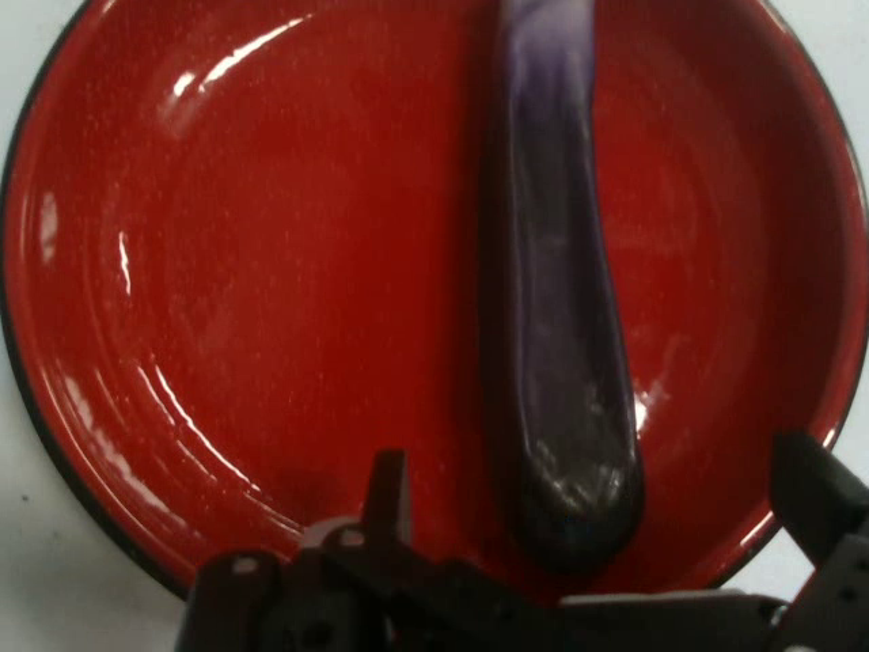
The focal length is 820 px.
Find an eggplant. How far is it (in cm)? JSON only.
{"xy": [556, 340], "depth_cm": 22.3}
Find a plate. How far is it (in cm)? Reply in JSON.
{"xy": [273, 273], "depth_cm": 25.4}
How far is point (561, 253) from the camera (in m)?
0.231
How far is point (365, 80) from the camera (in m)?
0.271
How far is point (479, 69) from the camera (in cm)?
27.5
